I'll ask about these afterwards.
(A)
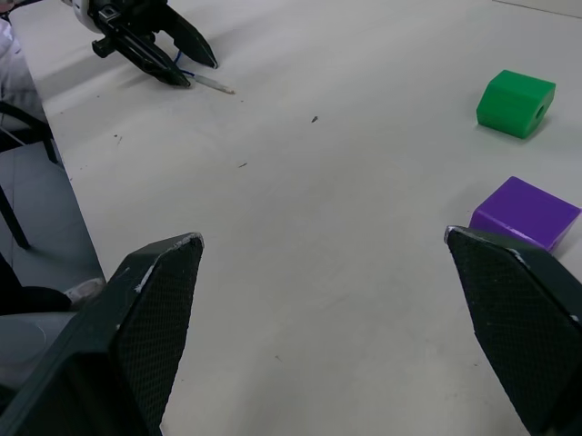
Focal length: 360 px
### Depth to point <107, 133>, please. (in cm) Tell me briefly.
Estimated at 29.2 cm.

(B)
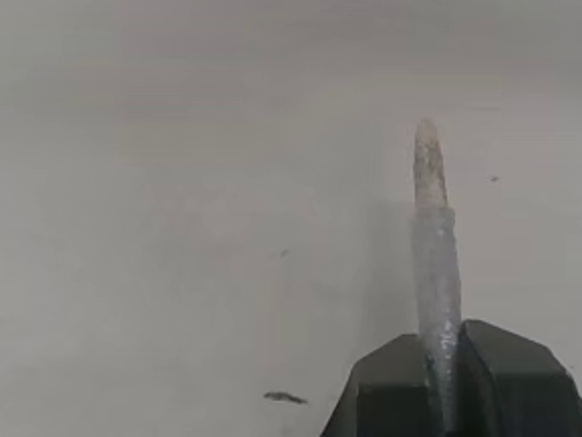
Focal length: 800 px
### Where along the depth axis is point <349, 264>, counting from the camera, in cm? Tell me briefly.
Point <349, 264> sits about 13.1 cm away.

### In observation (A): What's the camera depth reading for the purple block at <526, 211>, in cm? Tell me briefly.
It's 13.9 cm away.

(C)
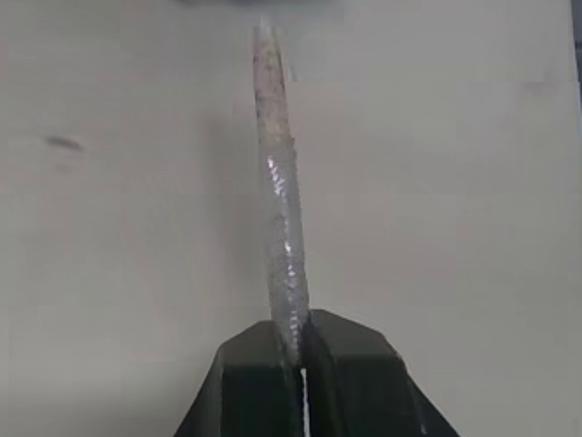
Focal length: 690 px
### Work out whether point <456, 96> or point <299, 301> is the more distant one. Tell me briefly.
Point <456, 96> lies farther out.

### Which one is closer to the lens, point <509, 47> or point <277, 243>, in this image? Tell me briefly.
Point <277, 243>, it seems.

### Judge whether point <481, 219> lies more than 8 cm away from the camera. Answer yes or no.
Yes

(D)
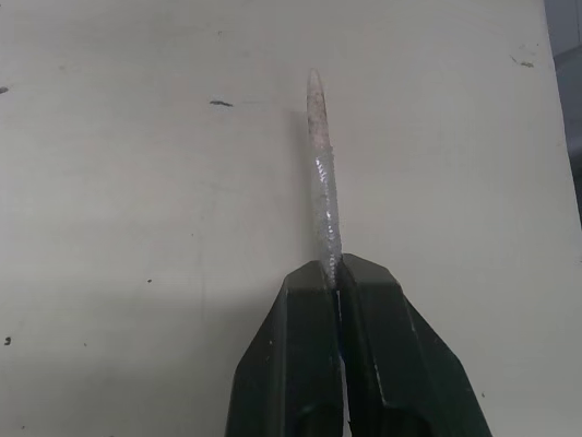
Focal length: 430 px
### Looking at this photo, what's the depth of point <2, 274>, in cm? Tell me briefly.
Approximately 9.9 cm.

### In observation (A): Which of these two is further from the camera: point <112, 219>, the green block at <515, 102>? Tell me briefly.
Farther: point <112, 219>

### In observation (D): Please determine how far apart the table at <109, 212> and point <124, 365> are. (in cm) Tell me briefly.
About 3.7 cm.

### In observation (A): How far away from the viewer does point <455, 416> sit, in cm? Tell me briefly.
Somewhere near 11.4 cm.

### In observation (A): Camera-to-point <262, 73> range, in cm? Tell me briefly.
About 30.9 cm from the camera.

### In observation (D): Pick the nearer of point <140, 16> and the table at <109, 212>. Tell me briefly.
Going with the table at <109, 212>.

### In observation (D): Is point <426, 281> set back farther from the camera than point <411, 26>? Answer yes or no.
No

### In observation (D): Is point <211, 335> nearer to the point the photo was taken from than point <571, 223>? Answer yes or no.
Yes

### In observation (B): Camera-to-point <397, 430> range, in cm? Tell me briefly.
It's about 7.0 cm away.

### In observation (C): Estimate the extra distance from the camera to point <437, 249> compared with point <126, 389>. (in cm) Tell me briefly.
I'd say 2.4 cm.

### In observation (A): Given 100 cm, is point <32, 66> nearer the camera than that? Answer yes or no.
Yes

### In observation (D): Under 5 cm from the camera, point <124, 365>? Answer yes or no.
No

